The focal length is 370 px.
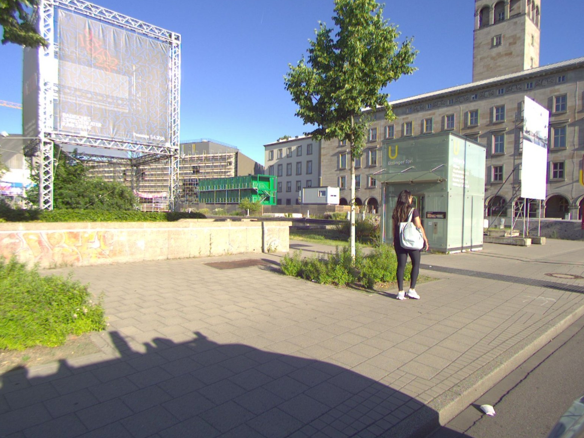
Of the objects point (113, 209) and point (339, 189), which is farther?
point (339, 189)

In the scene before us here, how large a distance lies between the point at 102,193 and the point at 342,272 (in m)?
11.8

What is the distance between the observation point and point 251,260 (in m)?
9.46

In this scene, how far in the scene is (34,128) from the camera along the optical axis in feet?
46.3

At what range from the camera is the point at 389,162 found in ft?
49.3

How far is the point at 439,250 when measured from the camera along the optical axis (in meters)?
13.6

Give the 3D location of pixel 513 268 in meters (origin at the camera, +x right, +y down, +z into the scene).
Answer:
(5.77, 1.23, 9.83)

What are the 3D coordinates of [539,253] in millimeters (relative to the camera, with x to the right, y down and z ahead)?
(9279, 1237, 14181)

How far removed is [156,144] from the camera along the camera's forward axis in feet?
60.8

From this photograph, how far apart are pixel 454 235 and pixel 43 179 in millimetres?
16256

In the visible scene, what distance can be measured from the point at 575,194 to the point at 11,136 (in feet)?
186

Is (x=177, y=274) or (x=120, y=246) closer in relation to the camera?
(x=177, y=274)

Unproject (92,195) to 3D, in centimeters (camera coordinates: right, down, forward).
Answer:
(-770, -87, 1426)

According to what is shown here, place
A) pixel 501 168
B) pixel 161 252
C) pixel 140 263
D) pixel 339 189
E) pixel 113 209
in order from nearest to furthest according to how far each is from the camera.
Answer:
1. pixel 140 263
2. pixel 161 252
3. pixel 113 209
4. pixel 501 168
5. pixel 339 189

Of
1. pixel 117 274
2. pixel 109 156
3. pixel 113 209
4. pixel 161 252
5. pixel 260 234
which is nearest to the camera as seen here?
pixel 117 274

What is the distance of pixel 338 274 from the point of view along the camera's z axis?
725cm

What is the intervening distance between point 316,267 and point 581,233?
24.3 m

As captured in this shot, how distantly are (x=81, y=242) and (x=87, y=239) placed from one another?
0.13 metres

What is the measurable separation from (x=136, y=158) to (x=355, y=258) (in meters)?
15.4

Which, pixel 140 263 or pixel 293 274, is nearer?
pixel 293 274

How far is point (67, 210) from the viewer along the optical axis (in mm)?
12695

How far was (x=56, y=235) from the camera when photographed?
7748 mm

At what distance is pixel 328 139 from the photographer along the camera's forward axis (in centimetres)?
871
